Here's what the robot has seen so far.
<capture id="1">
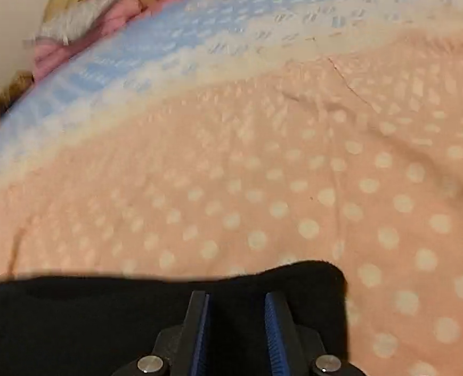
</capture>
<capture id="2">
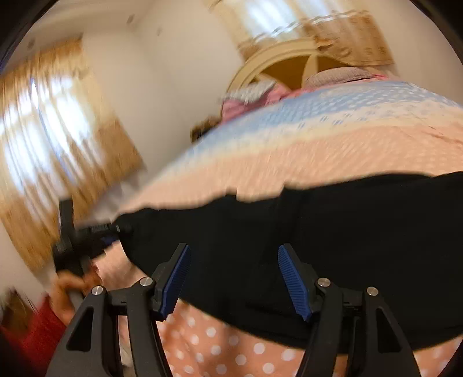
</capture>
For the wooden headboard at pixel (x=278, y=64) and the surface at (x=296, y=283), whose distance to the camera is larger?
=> wooden headboard at pixel (x=278, y=64)
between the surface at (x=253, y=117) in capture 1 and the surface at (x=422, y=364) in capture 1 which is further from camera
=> surface at (x=253, y=117) in capture 1
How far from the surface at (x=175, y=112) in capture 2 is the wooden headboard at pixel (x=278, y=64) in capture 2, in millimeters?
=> 1272
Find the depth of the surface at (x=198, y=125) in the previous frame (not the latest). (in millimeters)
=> 252
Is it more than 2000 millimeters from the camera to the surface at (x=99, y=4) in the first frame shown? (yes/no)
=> No
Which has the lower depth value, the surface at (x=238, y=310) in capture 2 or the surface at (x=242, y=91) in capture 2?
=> surface at (x=238, y=310) in capture 2
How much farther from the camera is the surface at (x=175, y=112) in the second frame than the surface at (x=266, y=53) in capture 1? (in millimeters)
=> 1523
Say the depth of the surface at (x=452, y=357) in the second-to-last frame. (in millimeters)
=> 79
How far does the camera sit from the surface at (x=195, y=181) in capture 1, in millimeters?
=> 195
